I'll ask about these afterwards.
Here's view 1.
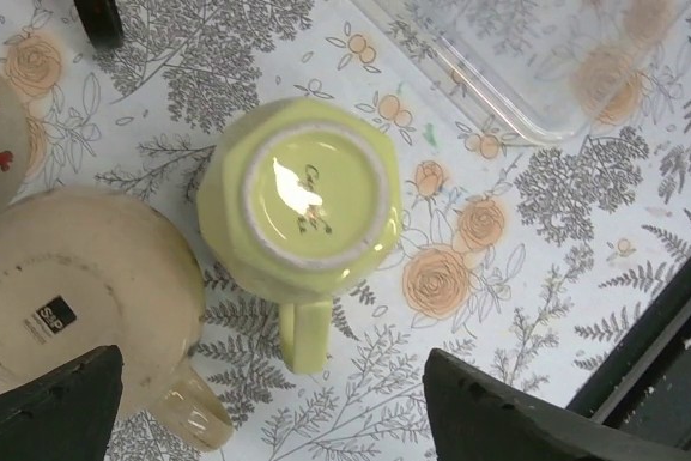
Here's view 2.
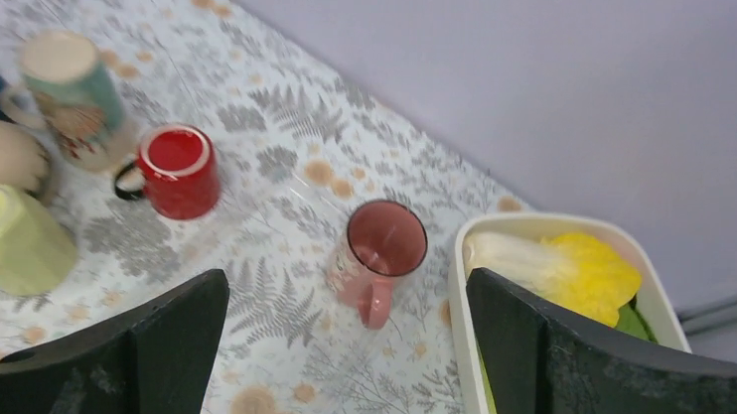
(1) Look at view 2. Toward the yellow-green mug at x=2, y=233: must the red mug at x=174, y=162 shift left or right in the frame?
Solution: left
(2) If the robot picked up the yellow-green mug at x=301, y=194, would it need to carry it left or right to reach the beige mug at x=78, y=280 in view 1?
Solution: left
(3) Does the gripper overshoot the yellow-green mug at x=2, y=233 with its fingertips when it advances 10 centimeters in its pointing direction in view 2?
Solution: no
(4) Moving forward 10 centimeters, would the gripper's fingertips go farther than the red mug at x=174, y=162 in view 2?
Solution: no
